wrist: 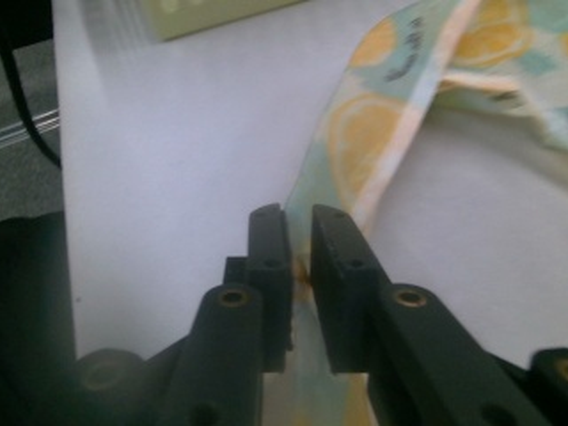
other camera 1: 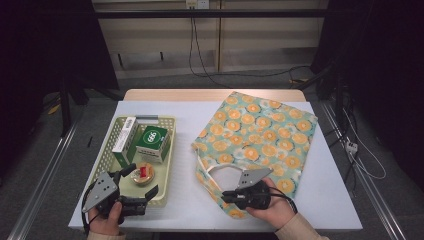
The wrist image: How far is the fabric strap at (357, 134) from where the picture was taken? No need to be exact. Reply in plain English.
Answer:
The fabric strap at (357, 134) sits about 0.14m away.
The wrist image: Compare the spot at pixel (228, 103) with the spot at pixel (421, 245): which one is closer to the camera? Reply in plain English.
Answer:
The spot at pixel (421, 245), I think.
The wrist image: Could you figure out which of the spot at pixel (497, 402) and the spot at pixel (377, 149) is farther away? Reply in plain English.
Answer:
The spot at pixel (377, 149) is the farther one.
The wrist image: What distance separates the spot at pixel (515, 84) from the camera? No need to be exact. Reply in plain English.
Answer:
Depth: 0.16m.
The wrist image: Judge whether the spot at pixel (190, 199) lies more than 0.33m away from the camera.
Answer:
no
